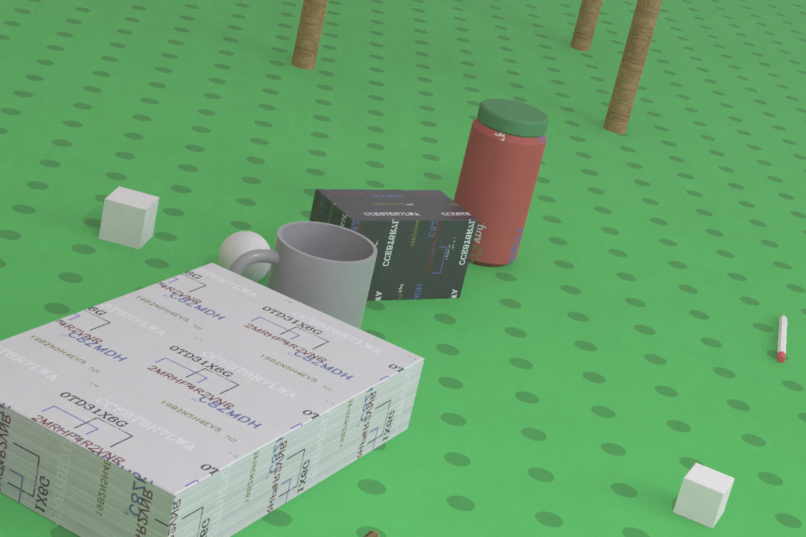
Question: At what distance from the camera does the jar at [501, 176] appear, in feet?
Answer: 4.8 feet.

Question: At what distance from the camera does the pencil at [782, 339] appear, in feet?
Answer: 4.8 feet.

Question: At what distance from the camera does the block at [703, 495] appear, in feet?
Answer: 3.7 feet.

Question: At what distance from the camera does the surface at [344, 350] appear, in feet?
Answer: 3.8 feet.

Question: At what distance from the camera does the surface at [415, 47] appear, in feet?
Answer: 7.1 feet.

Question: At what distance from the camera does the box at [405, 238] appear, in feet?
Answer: 4.5 feet.

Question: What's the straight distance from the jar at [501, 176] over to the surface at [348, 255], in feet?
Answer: 0.7 feet.

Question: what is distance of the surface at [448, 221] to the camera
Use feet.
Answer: 4.5 feet.

